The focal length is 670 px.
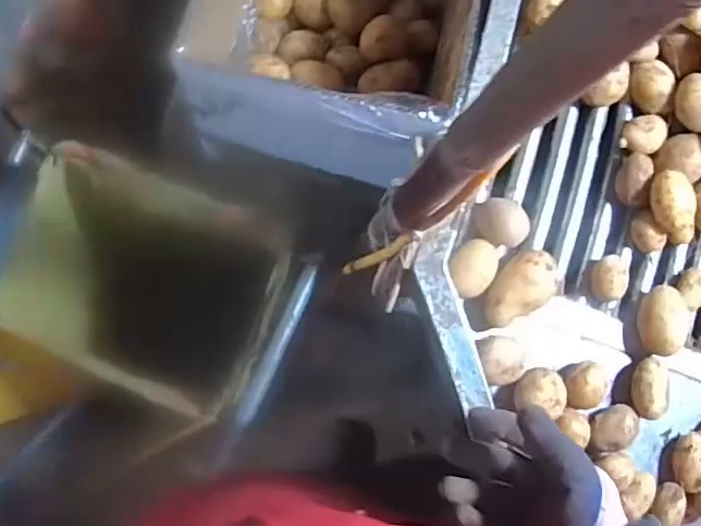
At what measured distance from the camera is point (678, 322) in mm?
559

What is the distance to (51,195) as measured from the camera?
0.655 m

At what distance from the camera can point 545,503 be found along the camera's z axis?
41.7 cm

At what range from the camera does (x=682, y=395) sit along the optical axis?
584 millimetres

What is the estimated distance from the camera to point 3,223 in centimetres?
34.1

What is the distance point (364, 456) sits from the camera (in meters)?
1.286

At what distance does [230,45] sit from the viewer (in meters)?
0.715

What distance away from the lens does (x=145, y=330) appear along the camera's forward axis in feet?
4.031

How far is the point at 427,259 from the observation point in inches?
20.39
